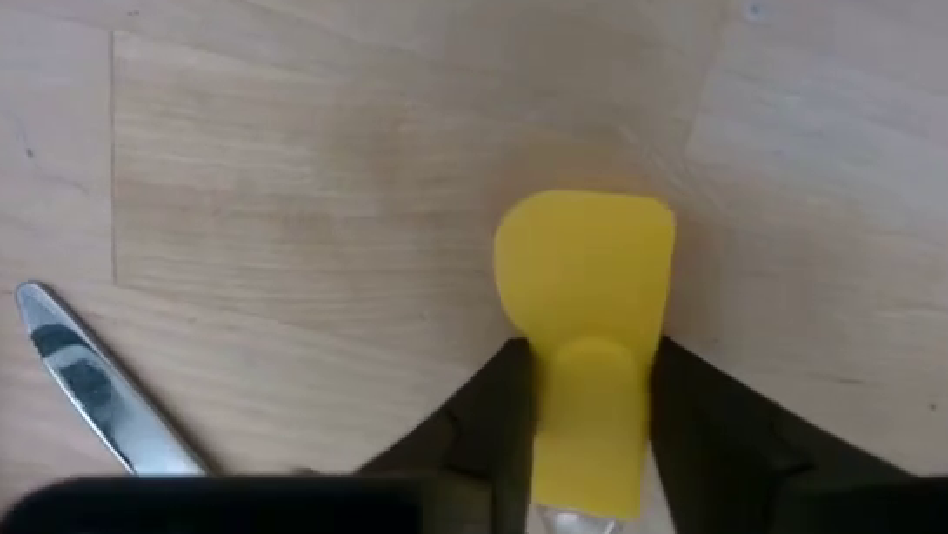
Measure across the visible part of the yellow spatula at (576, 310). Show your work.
Physical size ~ 5.7 cm
Edges: (556, 507), (589, 194)
Size in pixels = sqrt((589 - 556)**2 + (507 - 194)**2) = 315 px
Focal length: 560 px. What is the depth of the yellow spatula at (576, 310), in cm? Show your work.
Distance = focal length * physical size / size in pixels = 560 * 5.7 / 315 = 10.1 cm
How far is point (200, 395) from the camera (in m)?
0.10
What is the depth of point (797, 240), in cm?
10.2
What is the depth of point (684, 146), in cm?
9.6
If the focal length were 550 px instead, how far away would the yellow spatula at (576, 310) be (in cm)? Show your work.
Distance = focal length * physical size / size in pixels = 550 * 5.7 / 315 = 10.0 cm
